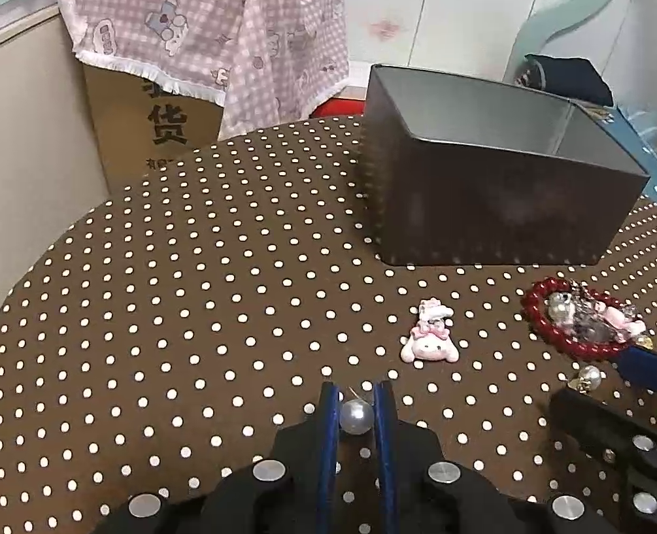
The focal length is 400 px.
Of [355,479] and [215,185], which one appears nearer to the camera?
[355,479]

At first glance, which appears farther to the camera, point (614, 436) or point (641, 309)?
point (641, 309)

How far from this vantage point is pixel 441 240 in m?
0.19

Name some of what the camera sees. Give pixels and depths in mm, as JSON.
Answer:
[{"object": "pearl earring", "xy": [355, 415], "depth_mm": 121}]

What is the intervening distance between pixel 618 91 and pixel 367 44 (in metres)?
1.10

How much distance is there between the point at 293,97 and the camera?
3.049 ft

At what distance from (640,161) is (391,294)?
141.5 cm

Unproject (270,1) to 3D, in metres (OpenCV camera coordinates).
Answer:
(-0.125, -0.535, 0.683)

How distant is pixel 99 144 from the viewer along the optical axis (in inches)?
35.41

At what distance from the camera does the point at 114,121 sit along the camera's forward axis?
85.3 cm

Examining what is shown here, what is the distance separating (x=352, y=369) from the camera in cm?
15.5

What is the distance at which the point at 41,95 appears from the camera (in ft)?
2.10

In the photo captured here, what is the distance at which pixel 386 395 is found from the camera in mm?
110

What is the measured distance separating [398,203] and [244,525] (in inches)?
5.64

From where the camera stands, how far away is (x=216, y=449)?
12.8 centimetres

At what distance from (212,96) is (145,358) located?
2.239 ft

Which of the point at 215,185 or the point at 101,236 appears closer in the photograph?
the point at 101,236

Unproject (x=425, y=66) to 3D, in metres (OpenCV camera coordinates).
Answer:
(0.363, -0.790, 1.417)
